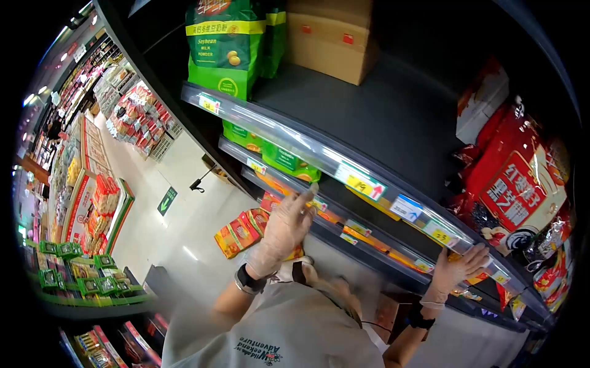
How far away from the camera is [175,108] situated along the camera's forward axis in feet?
1.50

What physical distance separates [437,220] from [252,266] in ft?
1.12

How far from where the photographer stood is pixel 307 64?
1.195 ft

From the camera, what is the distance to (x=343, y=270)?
4.109 feet

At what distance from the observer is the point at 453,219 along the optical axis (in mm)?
254

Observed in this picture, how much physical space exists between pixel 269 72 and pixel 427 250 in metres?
0.67

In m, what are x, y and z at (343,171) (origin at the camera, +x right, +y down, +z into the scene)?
(0.071, -0.024, 0.316)

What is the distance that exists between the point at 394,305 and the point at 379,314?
25.7 centimetres

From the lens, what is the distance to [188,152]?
6.333ft

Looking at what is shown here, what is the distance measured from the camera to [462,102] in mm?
317

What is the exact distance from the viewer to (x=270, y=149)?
548 mm

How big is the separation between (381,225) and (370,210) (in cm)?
6.0

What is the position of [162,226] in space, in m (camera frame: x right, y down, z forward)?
(-1.350, 0.397, 1.454)

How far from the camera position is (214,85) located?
341 mm

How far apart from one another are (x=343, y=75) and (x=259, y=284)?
466 mm

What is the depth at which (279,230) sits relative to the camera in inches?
12.52

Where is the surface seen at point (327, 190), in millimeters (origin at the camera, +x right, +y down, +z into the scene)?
(82, 16, 585)
